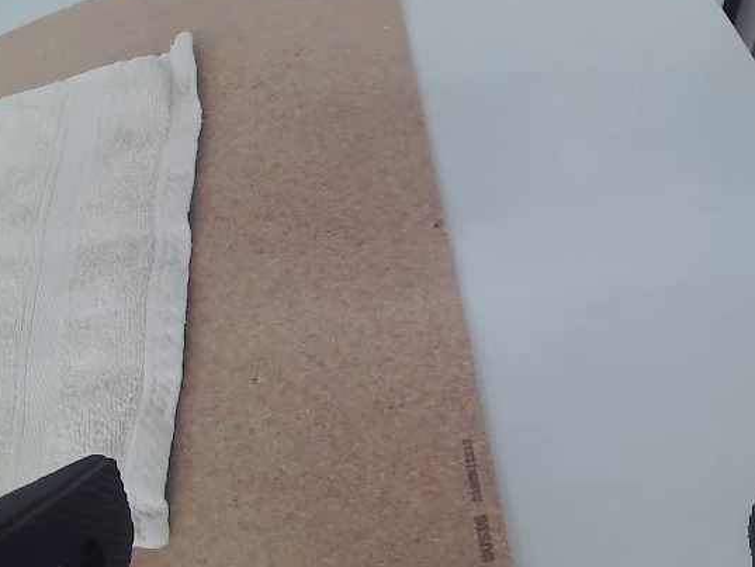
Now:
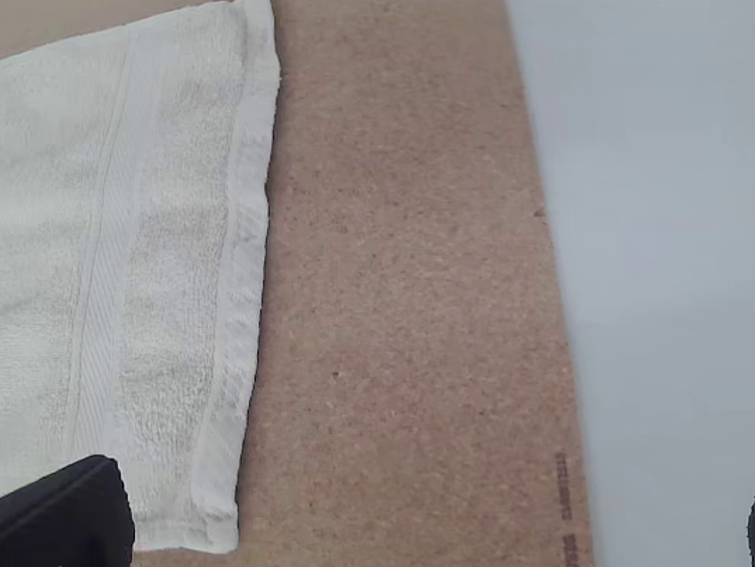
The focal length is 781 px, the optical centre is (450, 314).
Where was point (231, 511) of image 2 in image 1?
[161, 508]
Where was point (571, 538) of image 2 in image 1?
[482, 518]
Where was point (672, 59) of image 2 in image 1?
[563, 81]
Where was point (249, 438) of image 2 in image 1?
[177, 442]
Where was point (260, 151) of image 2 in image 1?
[184, 185]
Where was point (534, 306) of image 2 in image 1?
[436, 307]
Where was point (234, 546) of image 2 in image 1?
[165, 541]
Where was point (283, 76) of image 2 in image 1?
[204, 119]
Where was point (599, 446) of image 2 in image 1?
[504, 432]
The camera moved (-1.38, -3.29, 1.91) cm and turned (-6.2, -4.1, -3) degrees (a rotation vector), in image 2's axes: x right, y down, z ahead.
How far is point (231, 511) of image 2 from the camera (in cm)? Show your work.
Match in image 1: (161, 508)
Lens distortion: too large to triangulate
Depth ≈ 26.5 cm
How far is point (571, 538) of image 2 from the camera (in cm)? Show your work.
Match in image 1: (482, 518)
Lens distortion: too large to triangulate
Depth ≈ 25.7 cm
